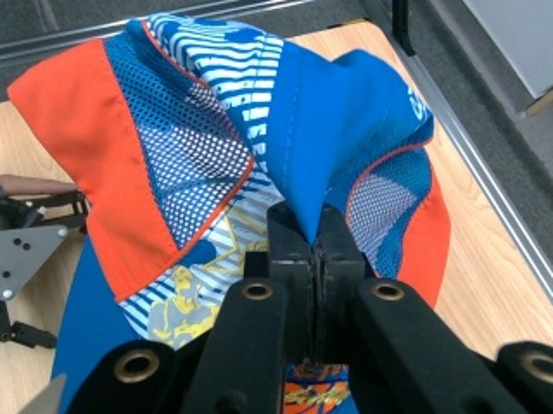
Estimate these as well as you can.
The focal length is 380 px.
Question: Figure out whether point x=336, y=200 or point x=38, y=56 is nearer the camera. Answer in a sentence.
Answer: Pretty sure it's point x=336, y=200.

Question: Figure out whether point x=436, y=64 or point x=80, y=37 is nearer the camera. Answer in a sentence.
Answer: Pretty sure it's point x=80, y=37.

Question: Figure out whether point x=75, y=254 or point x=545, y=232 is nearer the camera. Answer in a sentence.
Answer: Pretty sure it's point x=75, y=254.

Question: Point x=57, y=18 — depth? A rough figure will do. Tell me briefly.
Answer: Maybe 47 inches.

